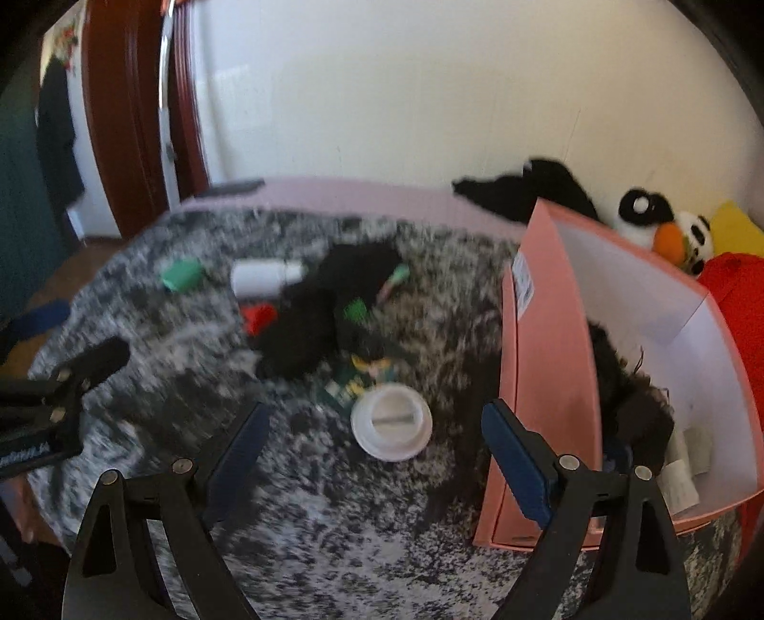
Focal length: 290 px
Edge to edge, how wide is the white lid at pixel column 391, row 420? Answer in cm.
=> Best guess: 5.9 cm.
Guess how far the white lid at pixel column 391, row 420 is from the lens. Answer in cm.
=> It's about 20.6 cm away.
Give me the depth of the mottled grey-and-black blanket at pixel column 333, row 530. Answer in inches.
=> 6.7 in from the camera.
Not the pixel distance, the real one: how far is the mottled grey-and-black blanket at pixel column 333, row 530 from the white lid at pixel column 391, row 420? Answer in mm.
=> I'd say 94 mm.
